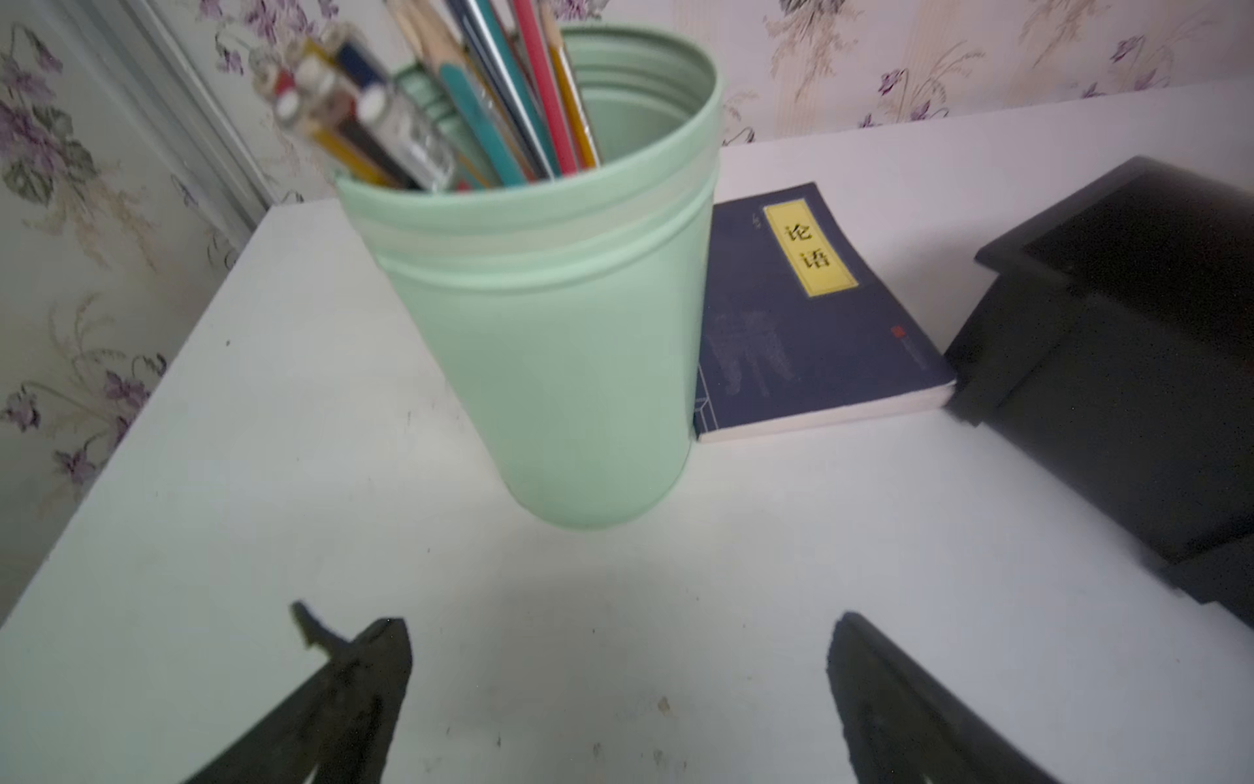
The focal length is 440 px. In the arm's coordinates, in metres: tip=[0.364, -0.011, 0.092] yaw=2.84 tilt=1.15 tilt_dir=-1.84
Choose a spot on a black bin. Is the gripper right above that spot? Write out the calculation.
Black bin: at (1099, 355)
Where the gripper would land: (636, 690)
Gap right in the picture ≈ 0.173 m
Gap up in the picture ≈ 0.087 m
Picture right, in the arm's axes = (cos(yaw), sin(yaw)) = (cos(2.84), sin(2.84)) = (-0.955, 0.297)
Picture up, in the arm's axes = (-sin(yaw), cos(yaw)) = (-0.297, -0.955)
Move = gap right × picture right + gap up × picture up = 0.173 × (-0.955, 0.297) + 0.087 × (-0.297, -0.955) = (-0.191, -0.032) m
Target = tip + move = (0.364, -0.011) + (-0.191, -0.032) = (0.173, -0.043) m
Distance to move = √((-0.191)² + (-0.032)²) = 0.194 m
Lined up (within 0.02 m)? 0.194 ≥ 0.02, so no
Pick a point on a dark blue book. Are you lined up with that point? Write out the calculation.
Dark blue book: at (816, 352)
Where the gripper would land: (636, 690)
Gap right in the picture ≈ 0.104 m
Gap up in the picture ≈ 0.145 m
Picture right, in the arm's axes = (cos(yaw), sin(yaw)) = (cos(2.84), sin(2.84)) = (-0.955, 0.297)
Picture up, in the arm's axes = (-sin(yaw), cos(yaw)) = (-0.297, -0.955)
Move = gap right × picture right + gap up × picture up = 0.104 × (-0.955, 0.297) + 0.145 × (-0.297, -0.955) = (-0.142, -0.108) m
Target = tip + move = (0.364, -0.011) + (-0.142, -0.108) = (0.222, -0.119) m
Distance to move = √((-0.142)² + (-0.108)²) = 0.178 m
Lined up (within 0.02 m)? 0.178 ≥ 0.02, so no
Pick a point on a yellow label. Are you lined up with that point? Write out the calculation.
Yellow label: at (820, 270)
Where the gripper would land: (636, 690)
Gap right in the picture ≈ 0.123 m
Gap up in the picture ≈ 0.209 m
Picture right, in the arm's axes = (cos(yaw), sin(yaw)) = (cos(2.84), sin(2.84)) = (-0.955, 0.297)
Picture up, in the arm's axes = (-sin(yaw), cos(yaw)) = (-0.297, -0.955)
Move = gap right × picture right + gap up × picture up = 0.123 × (-0.955, 0.297) + 0.209 × (-0.297, -0.955) = (-0.180, -0.163) m
Target = tip + move = (0.364, -0.011) + (-0.180, -0.163) = (0.184, -0.174) m
Distance to move = √((-0.180)² + (-0.163)²) = 0.243 m
Lined up (within 0.02 m)? 0.243 ≥ 0.02, so no
